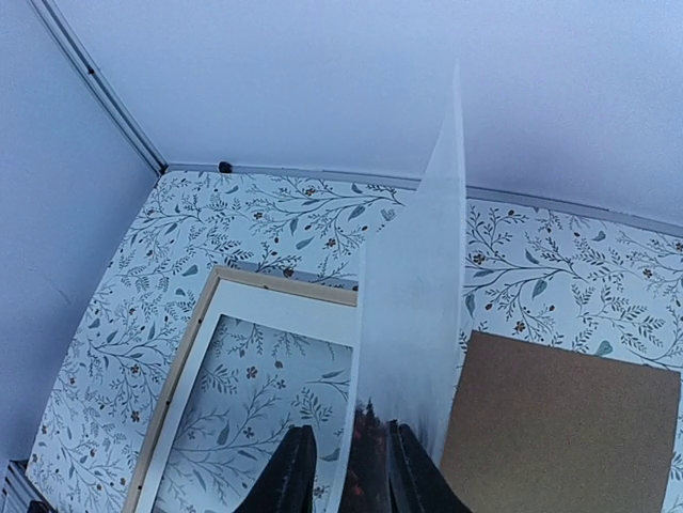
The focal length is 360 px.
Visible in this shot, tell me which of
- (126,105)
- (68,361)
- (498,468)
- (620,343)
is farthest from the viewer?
(126,105)

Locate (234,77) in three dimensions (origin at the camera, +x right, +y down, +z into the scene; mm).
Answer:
(-163, -265, 485)

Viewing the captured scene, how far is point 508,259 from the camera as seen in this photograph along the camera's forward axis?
1.481 ft

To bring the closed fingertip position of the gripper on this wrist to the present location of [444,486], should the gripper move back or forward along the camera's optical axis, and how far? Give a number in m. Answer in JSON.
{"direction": "back", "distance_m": 0.032}

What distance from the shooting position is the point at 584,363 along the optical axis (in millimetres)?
357

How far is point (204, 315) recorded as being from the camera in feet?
1.592

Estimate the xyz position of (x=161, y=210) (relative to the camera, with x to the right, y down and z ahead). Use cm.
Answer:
(-35.7, -8.7, 65.3)

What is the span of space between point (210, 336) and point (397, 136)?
0.386 m

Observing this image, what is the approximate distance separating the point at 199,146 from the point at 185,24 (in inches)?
11.16

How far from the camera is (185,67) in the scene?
0.487 m

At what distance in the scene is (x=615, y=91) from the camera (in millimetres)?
309

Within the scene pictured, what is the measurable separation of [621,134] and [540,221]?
0.173m

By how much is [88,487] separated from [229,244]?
18.61 inches

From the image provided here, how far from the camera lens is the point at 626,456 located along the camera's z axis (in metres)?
0.285

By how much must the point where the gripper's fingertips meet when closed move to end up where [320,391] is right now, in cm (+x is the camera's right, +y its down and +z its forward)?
(-2.8, 11.2, 32.4)

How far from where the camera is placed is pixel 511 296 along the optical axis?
42.5 centimetres

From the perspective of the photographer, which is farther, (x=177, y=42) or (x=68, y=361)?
(x=68, y=361)

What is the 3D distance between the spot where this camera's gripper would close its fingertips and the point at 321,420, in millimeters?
337

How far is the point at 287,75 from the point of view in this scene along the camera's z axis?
1.508 feet

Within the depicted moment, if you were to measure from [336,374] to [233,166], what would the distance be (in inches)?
18.11

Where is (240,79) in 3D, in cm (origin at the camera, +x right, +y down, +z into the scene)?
(-15.3, -26.1, 48.7)

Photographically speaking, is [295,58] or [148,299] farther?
[148,299]

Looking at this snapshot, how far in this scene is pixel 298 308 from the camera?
0.479 m

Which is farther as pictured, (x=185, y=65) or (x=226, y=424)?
(x=185, y=65)

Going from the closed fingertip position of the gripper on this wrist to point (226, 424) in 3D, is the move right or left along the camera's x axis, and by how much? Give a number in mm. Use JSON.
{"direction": "left", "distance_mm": 150}

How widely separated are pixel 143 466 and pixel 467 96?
2.125ft

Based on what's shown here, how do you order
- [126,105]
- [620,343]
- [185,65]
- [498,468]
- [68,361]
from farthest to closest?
1. [126,105]
2. [68,361]
3. [185,65]
4. [620,343]
5. [498,468]
